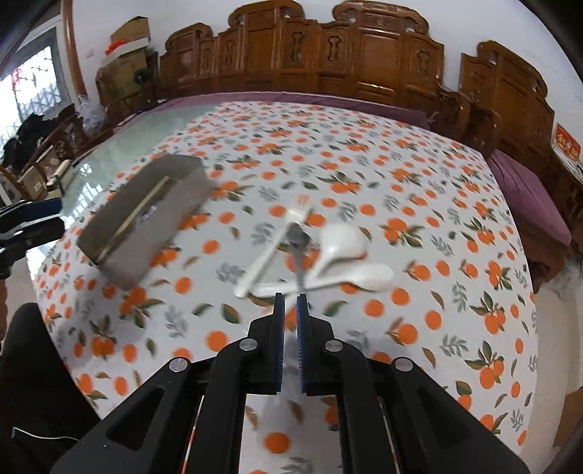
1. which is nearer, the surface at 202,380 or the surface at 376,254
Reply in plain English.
Should be the surface at 202,380.
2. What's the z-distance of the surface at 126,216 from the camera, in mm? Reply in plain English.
293 mm.
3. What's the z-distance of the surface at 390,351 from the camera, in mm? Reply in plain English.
Around 173 mm.
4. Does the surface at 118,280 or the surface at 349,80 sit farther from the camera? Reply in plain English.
The surface at 349,80, it's more distant.
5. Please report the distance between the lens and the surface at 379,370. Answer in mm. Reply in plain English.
The depth is 71 mm.
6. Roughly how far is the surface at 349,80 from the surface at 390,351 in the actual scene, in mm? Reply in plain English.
1264 mm
